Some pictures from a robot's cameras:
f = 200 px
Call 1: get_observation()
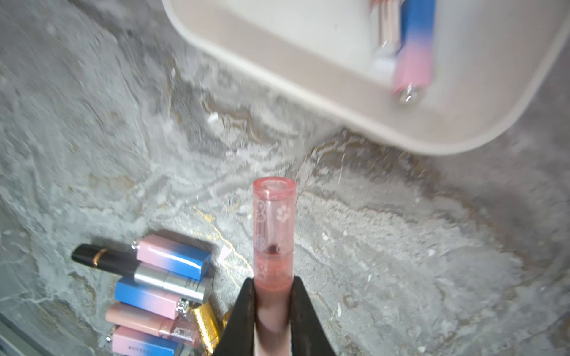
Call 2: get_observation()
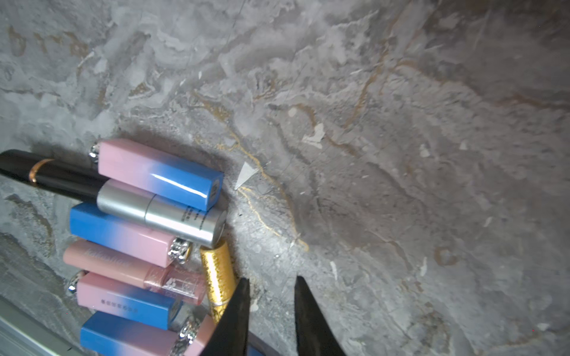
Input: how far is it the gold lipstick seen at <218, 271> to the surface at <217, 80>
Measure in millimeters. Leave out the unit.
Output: 110
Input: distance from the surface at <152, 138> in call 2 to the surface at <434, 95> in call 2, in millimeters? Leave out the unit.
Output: 168
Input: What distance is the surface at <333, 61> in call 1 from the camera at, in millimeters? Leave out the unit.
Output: 186
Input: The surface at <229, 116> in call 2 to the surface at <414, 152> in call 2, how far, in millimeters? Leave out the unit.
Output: 109
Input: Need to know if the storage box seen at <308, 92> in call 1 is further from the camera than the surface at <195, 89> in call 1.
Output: no
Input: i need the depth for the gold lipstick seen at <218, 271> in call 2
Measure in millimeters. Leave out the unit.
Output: 128
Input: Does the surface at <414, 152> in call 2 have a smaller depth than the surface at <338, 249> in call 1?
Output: yes
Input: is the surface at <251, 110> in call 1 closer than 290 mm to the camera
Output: yes
